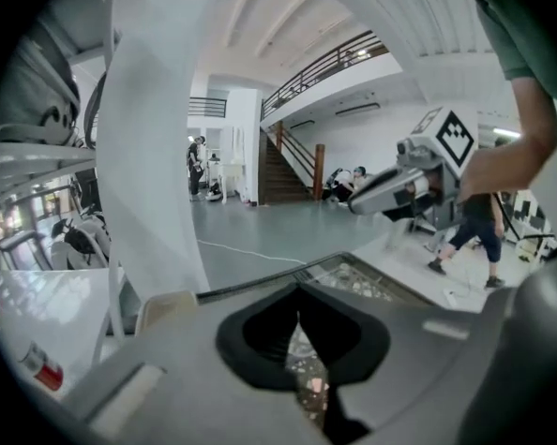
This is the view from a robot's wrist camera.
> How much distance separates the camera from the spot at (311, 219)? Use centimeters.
207.9 centimeters
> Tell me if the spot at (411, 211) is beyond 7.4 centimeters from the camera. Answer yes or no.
Yes
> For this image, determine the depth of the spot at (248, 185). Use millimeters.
2628 millimeters
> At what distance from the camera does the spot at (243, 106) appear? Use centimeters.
252.9 centimeters
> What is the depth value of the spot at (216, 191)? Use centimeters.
314.7 centimeters
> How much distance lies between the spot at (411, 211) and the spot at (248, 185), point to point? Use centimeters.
267.4 centimeters
